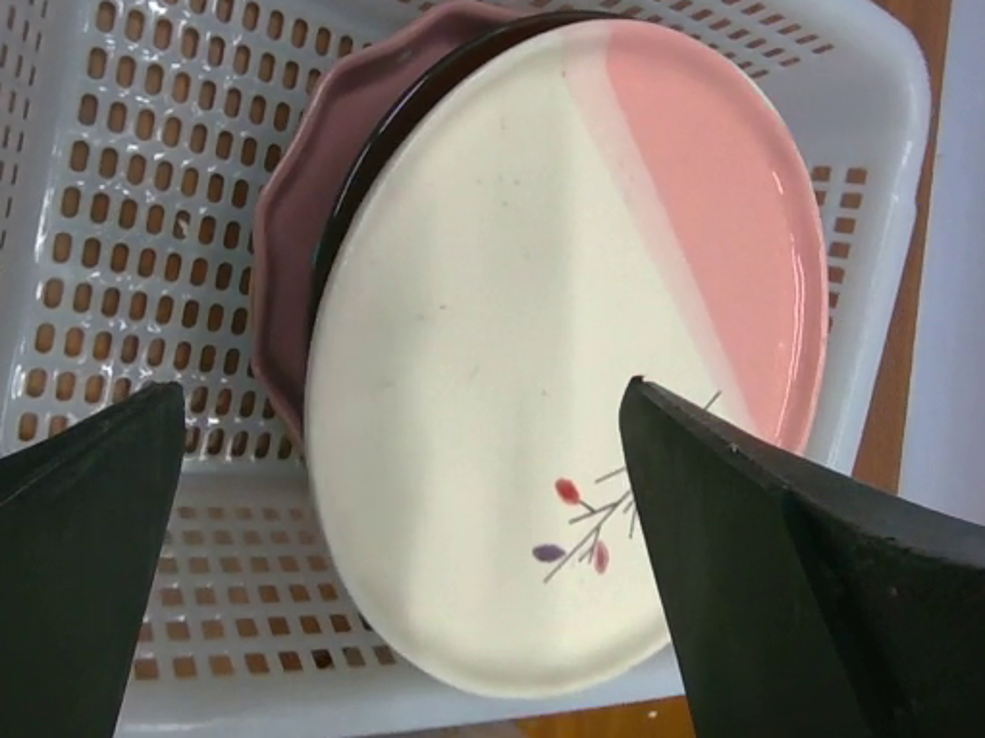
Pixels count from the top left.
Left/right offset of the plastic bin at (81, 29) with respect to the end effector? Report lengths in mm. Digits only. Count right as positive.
-106
